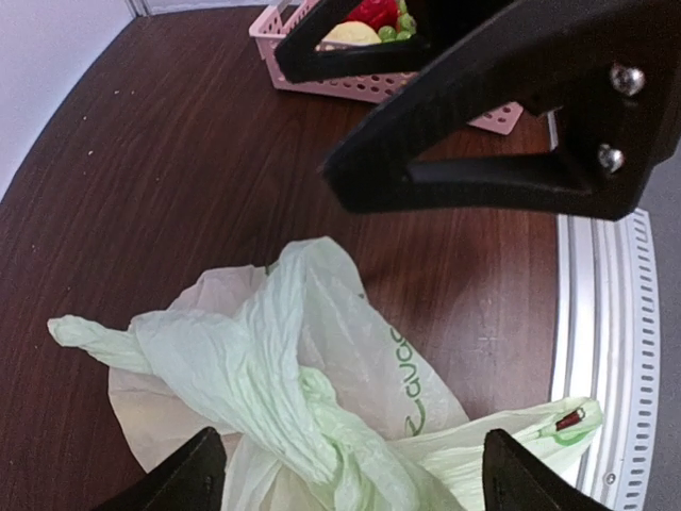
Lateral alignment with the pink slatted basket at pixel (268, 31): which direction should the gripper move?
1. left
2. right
1. left
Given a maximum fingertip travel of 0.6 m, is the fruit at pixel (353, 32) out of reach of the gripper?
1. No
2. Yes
1. No
